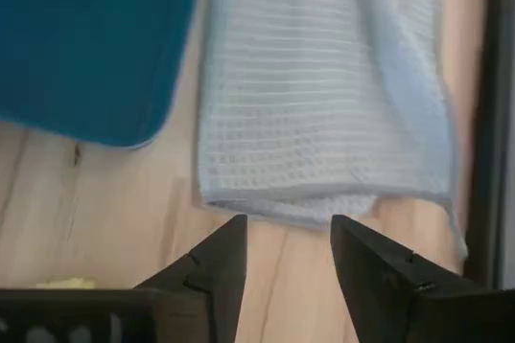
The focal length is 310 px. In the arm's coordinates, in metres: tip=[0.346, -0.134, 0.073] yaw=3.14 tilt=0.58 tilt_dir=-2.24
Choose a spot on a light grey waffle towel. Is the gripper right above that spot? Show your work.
Light grey waffle towel: pixel (328, 125)
Spot straight below the gripper: (225, 214)
Offset right in the image: about 0.076 m
Offset up in the image: about 0.062 m
Image right, in the arm's axes = (cos(yaw), sin(yaw)) = (cos(3.14), sin(3.14)) = (-1.000, 0.002)
Image up, in the arm's axes = (-sin(yaw), cos(yaw)) = (-0.002, -1.000)
Move = offset right * image right + offset up * image up = 0.076 * (-1.000, 0.002) + 0.062 * (-0.002, -1.000) = (-0.076, -0.062) m
Target = tip + move = (0.346, -0.134) + (-0.076, -0.062) = (0.270, -0.196) m
Length of the move = sqrt((-0.076)^2 + (-0.062)^2) = 0.098 m
Lined up (within 0.02 m)? 0.098 >= 0.02, so no
